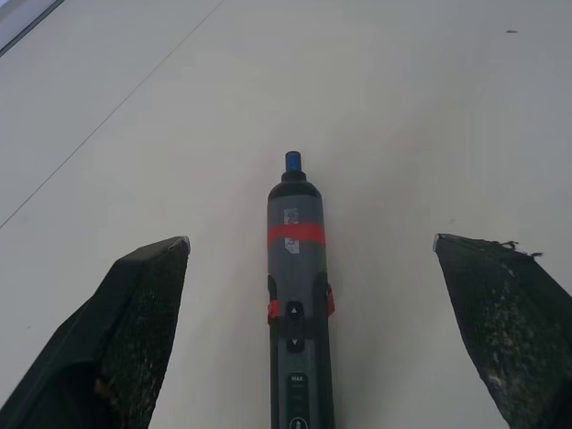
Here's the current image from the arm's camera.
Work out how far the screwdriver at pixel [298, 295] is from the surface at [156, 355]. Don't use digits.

Four inches.

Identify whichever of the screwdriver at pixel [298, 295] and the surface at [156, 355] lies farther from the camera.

The screwdriver at pixel [298, 295].

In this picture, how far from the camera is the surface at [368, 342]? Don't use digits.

Seven inches.

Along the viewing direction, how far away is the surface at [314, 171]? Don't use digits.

Eight inches.

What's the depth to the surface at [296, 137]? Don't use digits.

Nine inches.

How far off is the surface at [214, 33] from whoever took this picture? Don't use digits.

Eleven inches.

